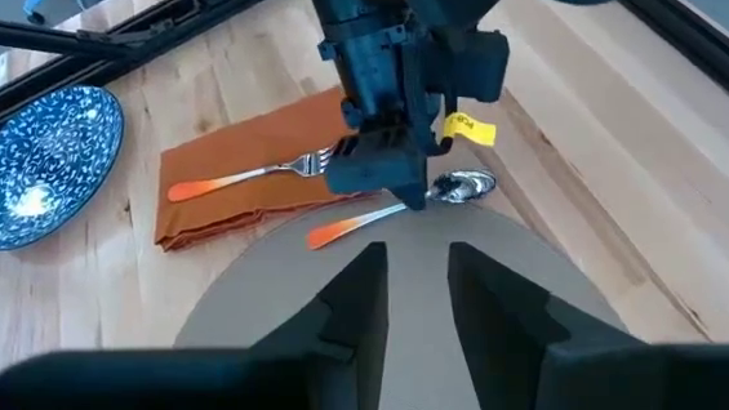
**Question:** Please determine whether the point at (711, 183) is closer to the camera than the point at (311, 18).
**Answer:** yep

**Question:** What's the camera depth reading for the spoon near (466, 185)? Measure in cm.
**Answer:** Somewhere near 35.3 centimetres.

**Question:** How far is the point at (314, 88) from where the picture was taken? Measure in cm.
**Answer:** Approximately 45.3 centimetres.

